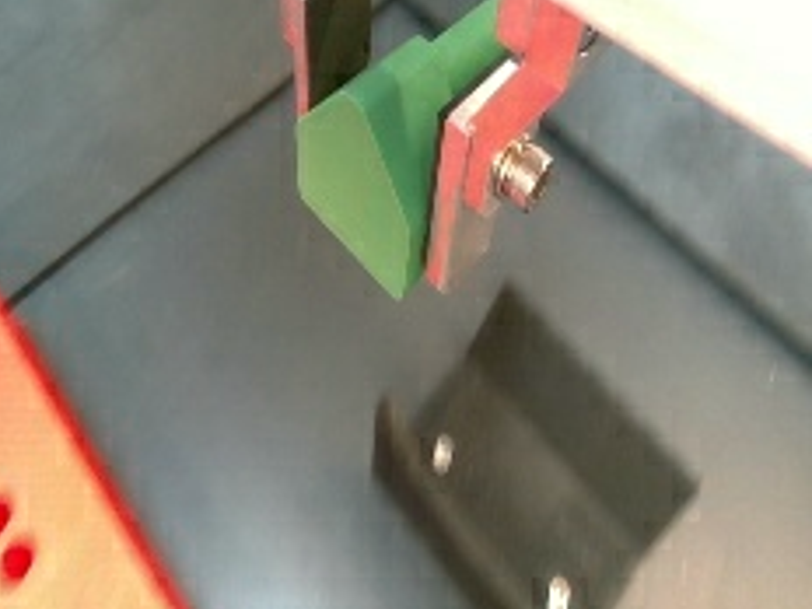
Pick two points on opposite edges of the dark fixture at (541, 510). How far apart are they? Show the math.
Actual size ≈ 10.8 cm
Edge pixels: (463, 584), (637, 421)
Apparent size = √((637 − 463)² + (584 − 421)²) = 238 px
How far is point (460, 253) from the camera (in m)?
0.137
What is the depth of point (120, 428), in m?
0.308
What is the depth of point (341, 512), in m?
0.291
